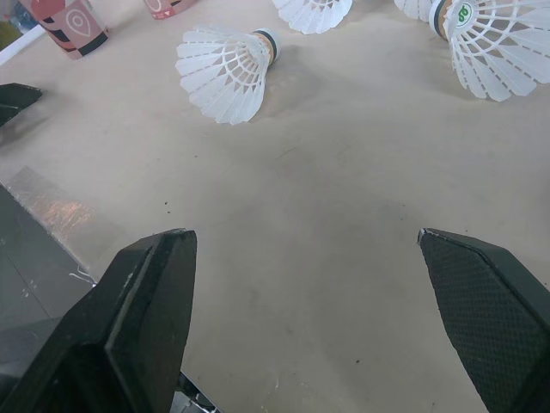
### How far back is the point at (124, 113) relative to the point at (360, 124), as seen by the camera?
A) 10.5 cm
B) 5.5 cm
A) 10.5 cm

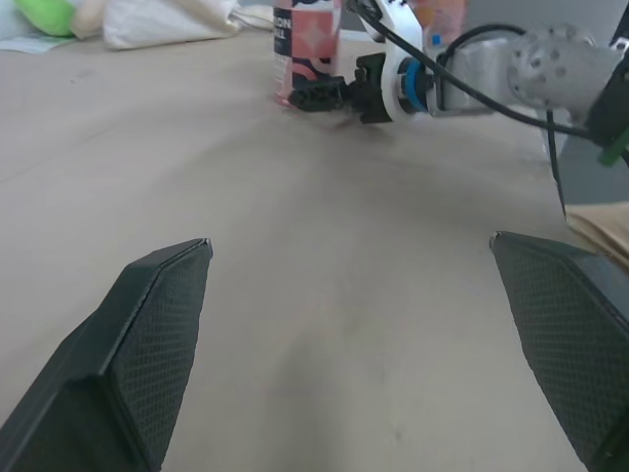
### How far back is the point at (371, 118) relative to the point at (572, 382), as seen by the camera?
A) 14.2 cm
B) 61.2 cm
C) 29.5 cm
C) 29.5 cm

